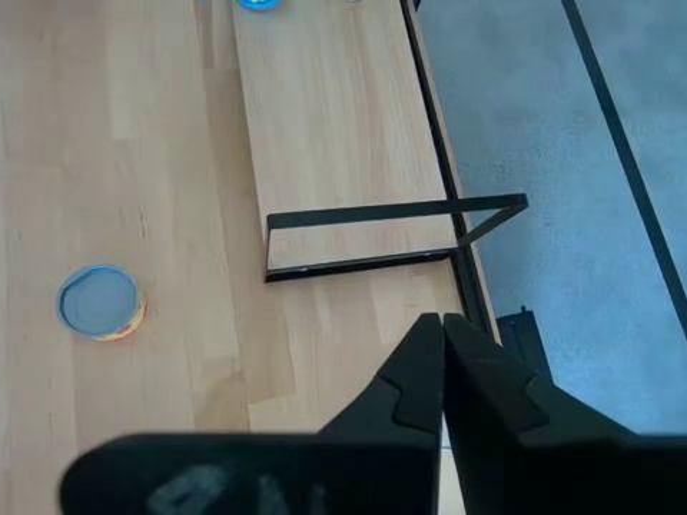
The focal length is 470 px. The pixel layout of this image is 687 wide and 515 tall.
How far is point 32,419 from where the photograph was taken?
416 mm

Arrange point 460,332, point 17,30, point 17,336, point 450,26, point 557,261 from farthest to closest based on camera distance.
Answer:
point 450,26 → point 557,261 → point 17,30 → point 17,336 → point 460,332

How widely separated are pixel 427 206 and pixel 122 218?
1.016ft

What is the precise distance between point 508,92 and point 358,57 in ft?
4.549

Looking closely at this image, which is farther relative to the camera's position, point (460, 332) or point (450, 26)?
point (450, 26)

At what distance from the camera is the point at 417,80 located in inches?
20.78

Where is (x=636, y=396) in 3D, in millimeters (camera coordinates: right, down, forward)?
(974, 465, 1448)

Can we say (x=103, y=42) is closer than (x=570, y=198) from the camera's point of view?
Yes

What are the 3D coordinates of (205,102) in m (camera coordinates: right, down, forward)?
(-0.150, -0.171, 0.524)

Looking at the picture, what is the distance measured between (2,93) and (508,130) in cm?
152.7

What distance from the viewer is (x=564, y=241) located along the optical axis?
1.563 metres

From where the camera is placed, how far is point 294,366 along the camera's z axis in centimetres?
46.3

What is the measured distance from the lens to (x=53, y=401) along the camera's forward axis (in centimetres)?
42.2

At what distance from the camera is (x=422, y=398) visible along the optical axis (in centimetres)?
6.4

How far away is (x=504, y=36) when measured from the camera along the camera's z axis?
177.4 cm

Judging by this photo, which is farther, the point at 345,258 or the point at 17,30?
the point at 17,30

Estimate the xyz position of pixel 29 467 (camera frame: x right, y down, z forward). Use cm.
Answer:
(-25.6, 17.2, 40.6)

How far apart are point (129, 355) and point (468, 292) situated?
341mm

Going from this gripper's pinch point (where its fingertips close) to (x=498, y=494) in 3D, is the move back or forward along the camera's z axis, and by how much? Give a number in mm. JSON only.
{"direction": "back", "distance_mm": 47}

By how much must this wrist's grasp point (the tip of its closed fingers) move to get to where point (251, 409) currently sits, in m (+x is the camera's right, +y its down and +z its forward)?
(-0.106, 0.125, 0.339)

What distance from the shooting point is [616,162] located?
1.698 meters

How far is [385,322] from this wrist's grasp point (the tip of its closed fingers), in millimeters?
386

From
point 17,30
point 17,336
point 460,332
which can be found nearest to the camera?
point 460,332

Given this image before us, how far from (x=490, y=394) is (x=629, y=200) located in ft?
6.349

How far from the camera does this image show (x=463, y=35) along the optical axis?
5.703 feet

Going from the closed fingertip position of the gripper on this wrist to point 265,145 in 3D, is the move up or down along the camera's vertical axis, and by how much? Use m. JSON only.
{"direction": "up", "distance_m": 0.131}

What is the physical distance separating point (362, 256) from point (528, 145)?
1.421 meters
